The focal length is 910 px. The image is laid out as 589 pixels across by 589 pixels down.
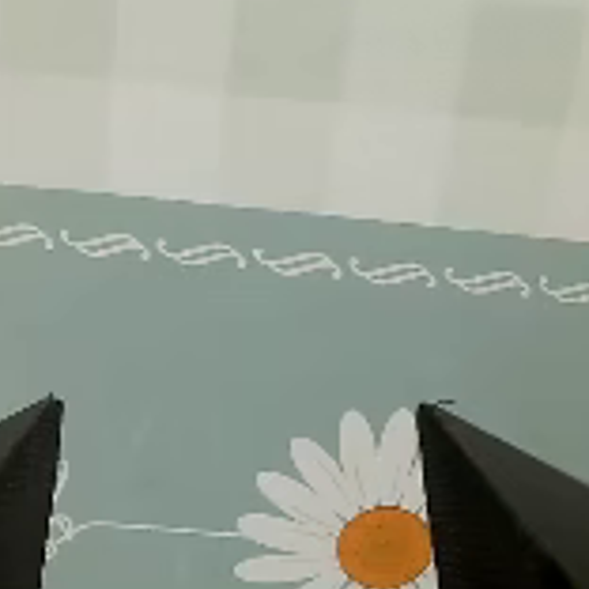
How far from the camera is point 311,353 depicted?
0.335 meters

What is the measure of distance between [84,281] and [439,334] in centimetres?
13.0

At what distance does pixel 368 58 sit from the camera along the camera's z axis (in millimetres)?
307

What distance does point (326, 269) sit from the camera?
0.326m

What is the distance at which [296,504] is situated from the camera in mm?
352

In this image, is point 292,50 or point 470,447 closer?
point 470,447

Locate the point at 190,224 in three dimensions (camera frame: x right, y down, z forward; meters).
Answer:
(-0.037, -0.025, 0.320)

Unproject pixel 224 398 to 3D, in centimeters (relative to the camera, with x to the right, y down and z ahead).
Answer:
(-2.6, 3.9, 33.9)

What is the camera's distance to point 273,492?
1.151 feet

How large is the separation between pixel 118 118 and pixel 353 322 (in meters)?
0.110

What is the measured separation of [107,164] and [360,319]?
4.17 inches

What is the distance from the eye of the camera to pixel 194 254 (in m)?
0.323

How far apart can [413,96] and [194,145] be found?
0.077 metres

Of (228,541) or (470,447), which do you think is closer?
(470,447)

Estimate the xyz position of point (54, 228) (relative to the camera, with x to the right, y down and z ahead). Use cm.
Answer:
(-8.5, -2.4, 31.9)

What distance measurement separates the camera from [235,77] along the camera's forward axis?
1.005 feet

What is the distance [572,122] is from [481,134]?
3.1 centimetres

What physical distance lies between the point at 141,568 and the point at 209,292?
117 millimetres

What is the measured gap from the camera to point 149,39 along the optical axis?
30.2cm

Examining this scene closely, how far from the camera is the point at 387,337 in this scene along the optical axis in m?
0.334
